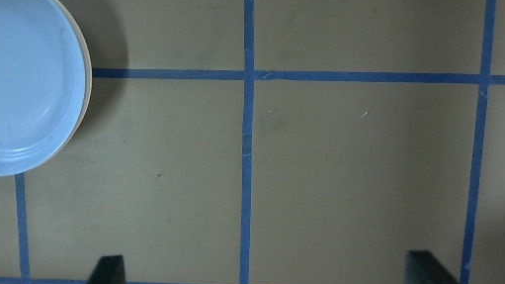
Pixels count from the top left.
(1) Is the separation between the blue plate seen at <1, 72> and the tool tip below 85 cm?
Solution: Yes.
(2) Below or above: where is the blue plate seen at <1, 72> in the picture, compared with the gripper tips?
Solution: Above.
